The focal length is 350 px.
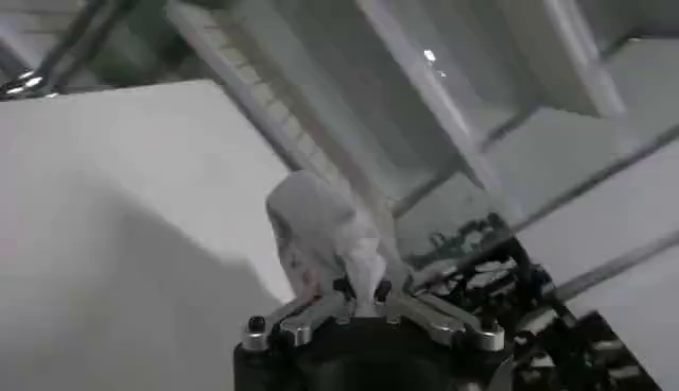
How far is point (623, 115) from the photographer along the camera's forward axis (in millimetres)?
929

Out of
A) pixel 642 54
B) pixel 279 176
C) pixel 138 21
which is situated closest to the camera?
pixel 279 176

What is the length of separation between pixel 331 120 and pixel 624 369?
174.1cm

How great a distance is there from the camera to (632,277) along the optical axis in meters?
1.806

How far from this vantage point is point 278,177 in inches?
21.94

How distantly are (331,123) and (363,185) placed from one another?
0.252 metres

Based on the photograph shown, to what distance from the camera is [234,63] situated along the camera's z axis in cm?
89.6

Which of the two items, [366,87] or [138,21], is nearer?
[138,21]

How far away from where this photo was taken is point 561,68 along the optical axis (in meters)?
0.988

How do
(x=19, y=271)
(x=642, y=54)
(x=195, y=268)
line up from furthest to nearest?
(x=642, y=54)
(x=195, y=268)
(x=19, y=271)

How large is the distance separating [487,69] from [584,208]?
0.920 m

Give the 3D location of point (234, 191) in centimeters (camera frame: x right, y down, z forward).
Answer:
(-13.0, -1.0, 43.1)

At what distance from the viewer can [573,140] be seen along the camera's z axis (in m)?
0.990

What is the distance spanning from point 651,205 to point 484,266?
1.065 m

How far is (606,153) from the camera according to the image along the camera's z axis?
87.3 centimetres

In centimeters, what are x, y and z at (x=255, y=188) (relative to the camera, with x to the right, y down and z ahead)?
(-11.6, -1.6, 47.8)

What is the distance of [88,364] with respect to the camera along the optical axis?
0.660 feet

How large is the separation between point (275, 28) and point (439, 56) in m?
0.564

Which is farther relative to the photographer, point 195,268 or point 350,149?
point 350,149

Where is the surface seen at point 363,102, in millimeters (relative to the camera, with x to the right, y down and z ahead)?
(81, -344, 1237)

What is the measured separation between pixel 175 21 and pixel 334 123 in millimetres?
609

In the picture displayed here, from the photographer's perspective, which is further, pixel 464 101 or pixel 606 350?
pixel 606 350

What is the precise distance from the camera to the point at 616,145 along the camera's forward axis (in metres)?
0.871
